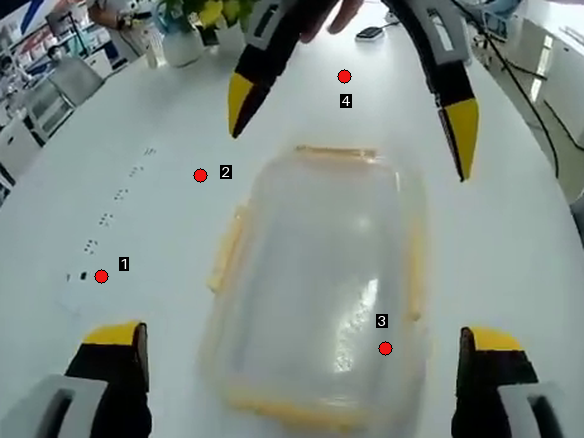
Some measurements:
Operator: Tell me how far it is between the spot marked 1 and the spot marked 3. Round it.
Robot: 30 cm
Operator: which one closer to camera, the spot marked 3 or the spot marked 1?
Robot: The spot marked 3
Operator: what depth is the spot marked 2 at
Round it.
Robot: 31 cm
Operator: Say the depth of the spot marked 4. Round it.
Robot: 42 cm
